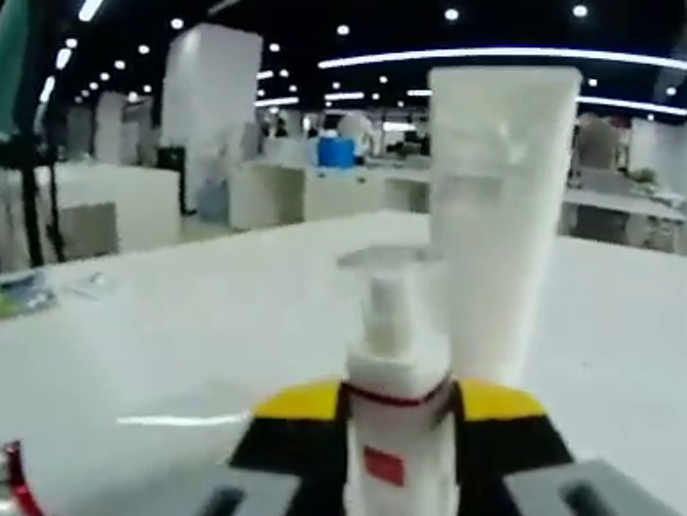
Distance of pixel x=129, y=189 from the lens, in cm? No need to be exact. 165 centimetres
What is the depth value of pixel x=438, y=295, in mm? 110 millimetres
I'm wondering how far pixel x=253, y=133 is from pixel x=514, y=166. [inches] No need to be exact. 152 inches
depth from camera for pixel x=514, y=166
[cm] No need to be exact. 11 centimetres
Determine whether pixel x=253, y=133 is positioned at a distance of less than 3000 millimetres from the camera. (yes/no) no
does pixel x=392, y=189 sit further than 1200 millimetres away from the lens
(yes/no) yes
